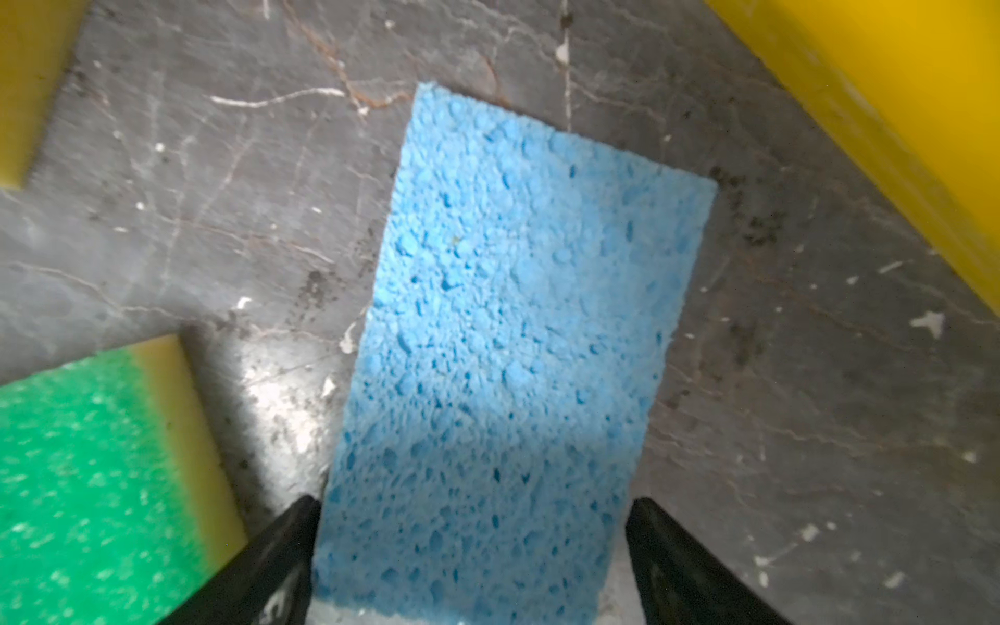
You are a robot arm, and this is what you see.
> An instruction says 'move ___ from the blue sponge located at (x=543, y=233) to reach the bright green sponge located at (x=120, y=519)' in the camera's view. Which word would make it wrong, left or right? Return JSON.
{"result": "right"}
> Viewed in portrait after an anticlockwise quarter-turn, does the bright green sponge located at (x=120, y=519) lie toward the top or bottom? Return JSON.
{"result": "bottom"}
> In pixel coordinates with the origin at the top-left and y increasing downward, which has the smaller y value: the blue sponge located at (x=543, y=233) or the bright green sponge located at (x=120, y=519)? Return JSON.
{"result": "the blue sponge"}
